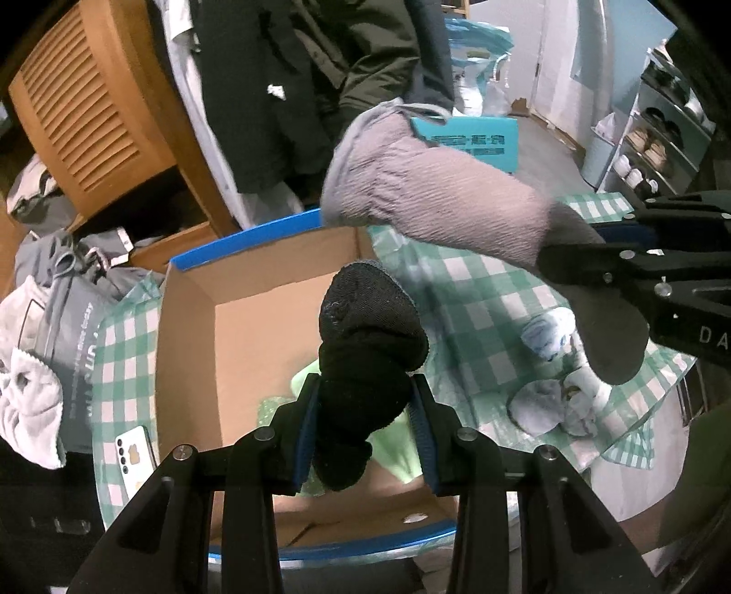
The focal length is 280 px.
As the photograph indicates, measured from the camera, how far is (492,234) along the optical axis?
0.345ft

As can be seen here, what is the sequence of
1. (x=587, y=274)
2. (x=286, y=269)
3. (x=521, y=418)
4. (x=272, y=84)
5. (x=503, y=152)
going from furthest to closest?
(x=503, y=152) → (x=272, y=84) → (x=286, y=269) → (x=521, y=418) → (x=587, y=274)

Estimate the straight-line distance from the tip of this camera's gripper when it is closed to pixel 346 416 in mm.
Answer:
36

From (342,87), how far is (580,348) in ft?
2.053

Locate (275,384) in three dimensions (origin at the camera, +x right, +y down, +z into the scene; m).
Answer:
(-0.102, 0.089, 0.304)

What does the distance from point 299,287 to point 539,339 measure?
30.2cm

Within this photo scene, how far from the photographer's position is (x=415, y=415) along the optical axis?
10.1 centimetres

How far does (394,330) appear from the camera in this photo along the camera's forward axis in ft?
0.359

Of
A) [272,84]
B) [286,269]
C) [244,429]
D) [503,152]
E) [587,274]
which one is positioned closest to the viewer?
[587,274]

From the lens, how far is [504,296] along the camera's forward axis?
13.14 inches

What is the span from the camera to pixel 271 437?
0.073 m

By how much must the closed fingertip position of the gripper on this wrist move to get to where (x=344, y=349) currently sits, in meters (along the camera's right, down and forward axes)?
(-0.007, -0.018, -0.022)

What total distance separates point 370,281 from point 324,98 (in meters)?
0.582

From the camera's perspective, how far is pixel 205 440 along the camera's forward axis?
0.798 ft

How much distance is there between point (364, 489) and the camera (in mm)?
242

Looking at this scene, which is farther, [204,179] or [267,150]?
[204,179]

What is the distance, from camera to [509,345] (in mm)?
300

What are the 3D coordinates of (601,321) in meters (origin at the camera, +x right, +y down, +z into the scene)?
(0.116, 0.007, 0.100)

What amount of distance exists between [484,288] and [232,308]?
0.337 m

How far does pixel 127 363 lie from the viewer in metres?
0.330

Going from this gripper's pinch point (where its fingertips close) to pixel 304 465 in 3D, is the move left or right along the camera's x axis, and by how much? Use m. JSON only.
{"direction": "left", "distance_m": 0.017}

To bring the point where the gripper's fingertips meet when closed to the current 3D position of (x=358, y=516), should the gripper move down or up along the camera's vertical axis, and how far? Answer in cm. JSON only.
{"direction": "down", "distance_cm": 17.7}

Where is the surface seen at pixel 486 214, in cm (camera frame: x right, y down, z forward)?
(5.0, -3.7, 10.1)

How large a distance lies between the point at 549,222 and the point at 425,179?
5.9 cm

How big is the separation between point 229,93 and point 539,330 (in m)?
0.605

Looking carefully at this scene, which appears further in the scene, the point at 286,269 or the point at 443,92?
the point at 443,92

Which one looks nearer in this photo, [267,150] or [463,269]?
[463,269]
